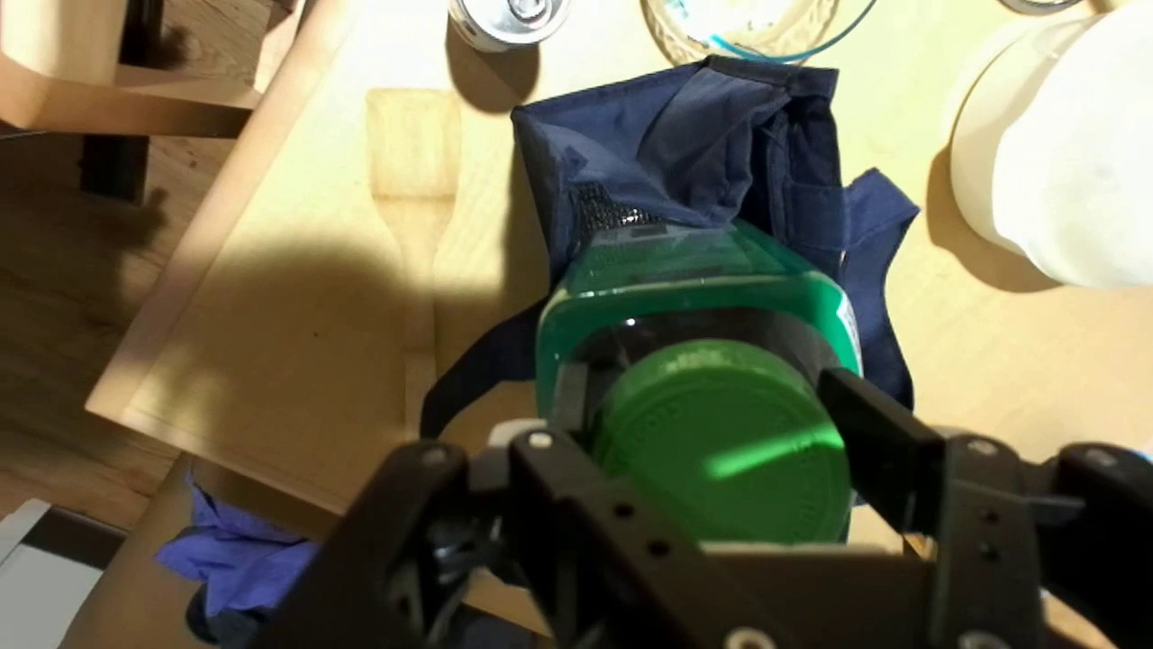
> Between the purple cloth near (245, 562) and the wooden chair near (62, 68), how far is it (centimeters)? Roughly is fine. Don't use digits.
Sixty centimetres.
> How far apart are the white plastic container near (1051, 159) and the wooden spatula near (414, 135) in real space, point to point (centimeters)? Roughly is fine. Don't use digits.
Forty-five centimetres.
